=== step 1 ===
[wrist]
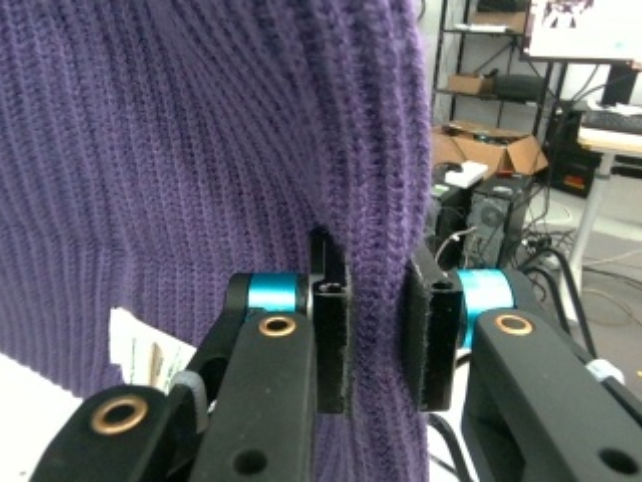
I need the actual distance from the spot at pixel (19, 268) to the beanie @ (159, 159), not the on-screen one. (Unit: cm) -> Around 9.0 cm.
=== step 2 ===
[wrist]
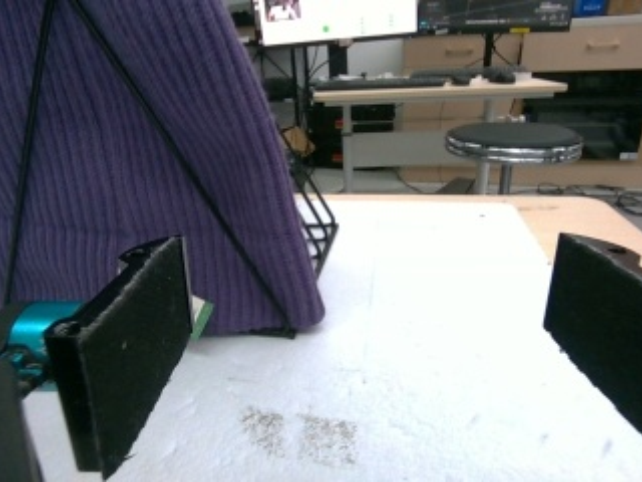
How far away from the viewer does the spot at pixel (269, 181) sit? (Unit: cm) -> Around 21.2 cm.
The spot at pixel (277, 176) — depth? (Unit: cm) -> Around 21.2 cm.
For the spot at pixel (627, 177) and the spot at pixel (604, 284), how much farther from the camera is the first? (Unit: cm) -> Around 222.9 cm.
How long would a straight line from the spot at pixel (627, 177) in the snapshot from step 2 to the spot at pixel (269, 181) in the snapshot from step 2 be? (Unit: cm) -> Around 269.8 cm.
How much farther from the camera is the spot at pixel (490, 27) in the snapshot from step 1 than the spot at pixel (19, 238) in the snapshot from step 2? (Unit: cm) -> 241.1 cm.
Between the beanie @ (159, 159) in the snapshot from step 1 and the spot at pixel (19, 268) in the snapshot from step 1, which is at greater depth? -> The spot at pixel (19, 268) in the snapshot from step 1.
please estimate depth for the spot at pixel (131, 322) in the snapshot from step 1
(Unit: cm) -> Around 15.1 cm.
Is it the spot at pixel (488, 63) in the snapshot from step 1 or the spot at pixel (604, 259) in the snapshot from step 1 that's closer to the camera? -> The spot at pixel (604, 259) in the snapshot from step 1.
